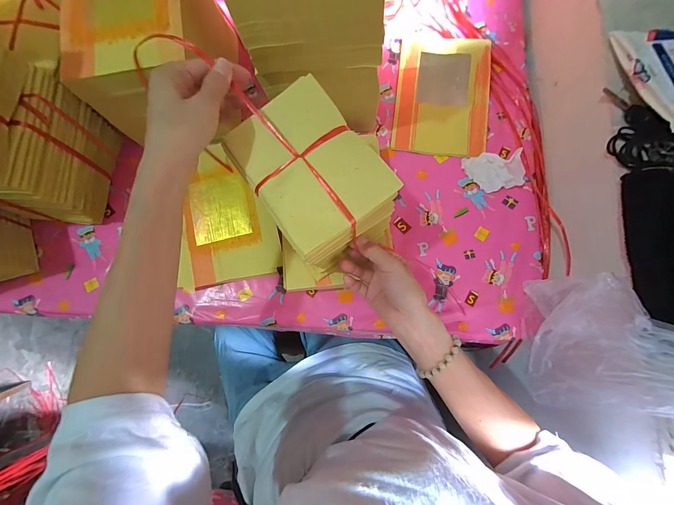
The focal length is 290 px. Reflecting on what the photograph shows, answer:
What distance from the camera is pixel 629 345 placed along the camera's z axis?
295 mm

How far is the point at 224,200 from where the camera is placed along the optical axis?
0.469 metres

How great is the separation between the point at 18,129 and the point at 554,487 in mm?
686

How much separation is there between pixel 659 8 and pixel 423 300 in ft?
1.692

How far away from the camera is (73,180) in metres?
0.415

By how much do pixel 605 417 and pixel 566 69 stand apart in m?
0.496

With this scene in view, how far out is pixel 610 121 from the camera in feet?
1.216

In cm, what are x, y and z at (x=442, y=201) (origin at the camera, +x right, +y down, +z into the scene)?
(17.5, -8.5, 48.2)

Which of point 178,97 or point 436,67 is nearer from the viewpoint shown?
point 178,97

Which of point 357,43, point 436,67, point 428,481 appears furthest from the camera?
point 436,67

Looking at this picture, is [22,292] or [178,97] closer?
[178,97]

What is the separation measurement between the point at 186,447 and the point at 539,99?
2.338 feet

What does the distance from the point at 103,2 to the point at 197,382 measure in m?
1.173

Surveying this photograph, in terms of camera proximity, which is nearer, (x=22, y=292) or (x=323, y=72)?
(x=323, y=72)

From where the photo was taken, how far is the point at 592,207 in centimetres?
38.7

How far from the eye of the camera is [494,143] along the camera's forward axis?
0.499 metres

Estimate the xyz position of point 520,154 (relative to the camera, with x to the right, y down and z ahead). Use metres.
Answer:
(0.302, -0.161, 0.476)

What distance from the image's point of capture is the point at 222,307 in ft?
1.496

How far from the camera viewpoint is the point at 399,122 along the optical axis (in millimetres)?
510

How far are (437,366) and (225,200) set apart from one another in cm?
39.2

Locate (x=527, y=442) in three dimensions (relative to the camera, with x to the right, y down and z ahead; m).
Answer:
(0.212, 0.212, 0.321)

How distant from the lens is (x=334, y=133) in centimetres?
29.3

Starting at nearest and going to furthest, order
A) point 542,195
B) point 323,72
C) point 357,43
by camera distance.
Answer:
point 357,43
point 323,72
point 542,195
